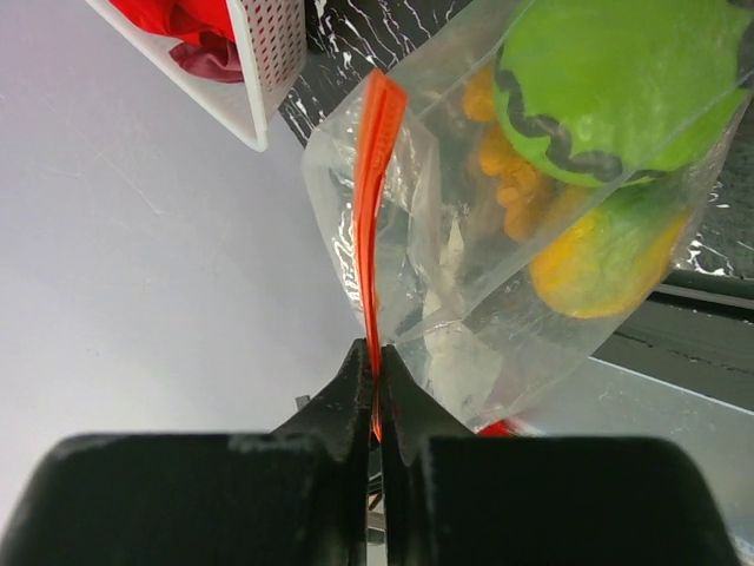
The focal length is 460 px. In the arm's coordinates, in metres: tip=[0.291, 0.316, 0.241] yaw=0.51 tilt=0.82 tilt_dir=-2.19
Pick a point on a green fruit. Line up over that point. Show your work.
Green fruit: at (606, 81)
Where the gripper would land: (574, 146)
Gap right in the image ≈ -0.006 m (measured parallel to the ground, though from here the point appears right of the landing spot)
Gap up in the image ≈ 0.015 m
Image right, in the arm's axes = (cos(yaw), sin(yaw)) = (cos(0.51), sin(0.51)) = (0.873, 0.488)
Image up, in the arm's axes = (-sin(yaw), cos(yaw)) = (-0.488, 0.873)
Move = gap right · image right + gap up · image up = -0.006 · (0.873, 0.488) + 0.015 · (-0.488, 0.873) = (-0.013, 0.010) m
Target = tip + move = (0.291, 0.316) + (-0.013, 0.010) = (0.278, 0.326) m
Length of the move = √((-0.013)² + 0.010²) = 0.016 m
Lined up already (within 0.02 m)? 0.016 < 0.02, so yes
